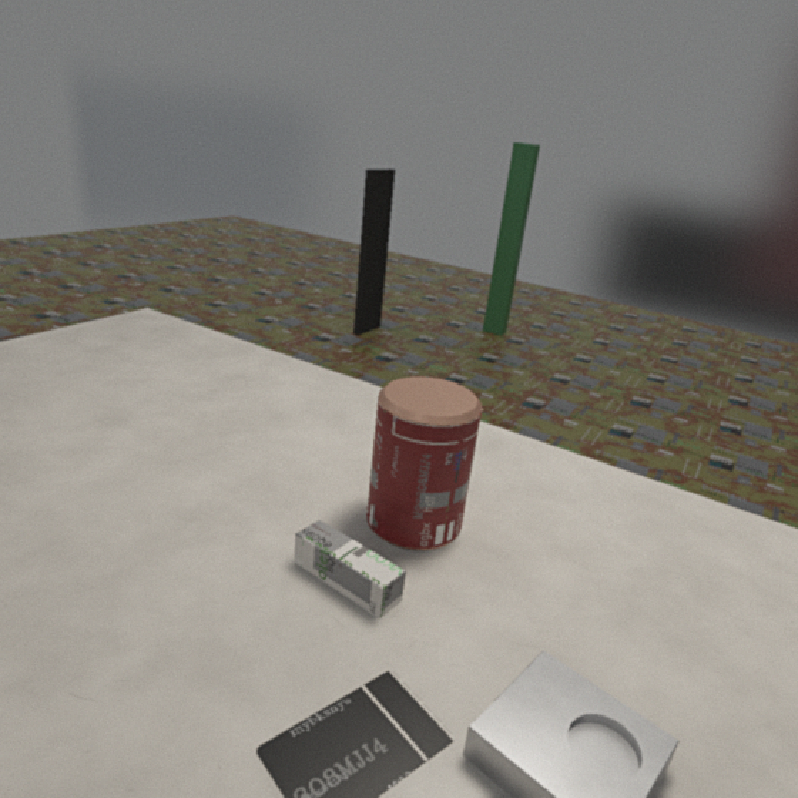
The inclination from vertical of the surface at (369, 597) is 0 deg.
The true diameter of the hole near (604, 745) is 4 centimeters.
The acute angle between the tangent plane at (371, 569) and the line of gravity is 89 deg.
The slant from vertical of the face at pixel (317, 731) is 90 deg.
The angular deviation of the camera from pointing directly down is 66 deg.
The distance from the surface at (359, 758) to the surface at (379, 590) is 10 centimeters.
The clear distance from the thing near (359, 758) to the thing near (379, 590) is 4 centimeters.
